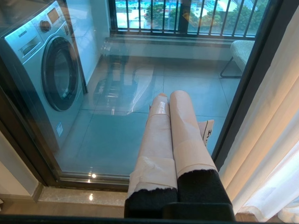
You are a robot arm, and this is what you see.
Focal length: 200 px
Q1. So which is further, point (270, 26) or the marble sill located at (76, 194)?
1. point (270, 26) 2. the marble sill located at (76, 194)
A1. 2. the marble sill located at (76, 194)

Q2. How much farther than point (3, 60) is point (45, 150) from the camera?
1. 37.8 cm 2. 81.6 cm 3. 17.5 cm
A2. 1. 37.8 cm

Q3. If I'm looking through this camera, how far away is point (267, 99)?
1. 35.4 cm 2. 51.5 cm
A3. 2. 51.5 cm

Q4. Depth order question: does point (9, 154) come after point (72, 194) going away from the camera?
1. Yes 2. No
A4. 2. No

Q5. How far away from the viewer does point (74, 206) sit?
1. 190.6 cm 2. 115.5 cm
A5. 2. 115.5 cm

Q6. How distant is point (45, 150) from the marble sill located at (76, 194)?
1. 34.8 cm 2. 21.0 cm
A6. 1. 34.8 cm

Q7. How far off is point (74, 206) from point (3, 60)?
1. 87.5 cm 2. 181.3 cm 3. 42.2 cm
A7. 1. 87.5 cm

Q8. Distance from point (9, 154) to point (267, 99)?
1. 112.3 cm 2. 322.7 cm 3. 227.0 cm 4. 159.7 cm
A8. 1. 112.3 cm

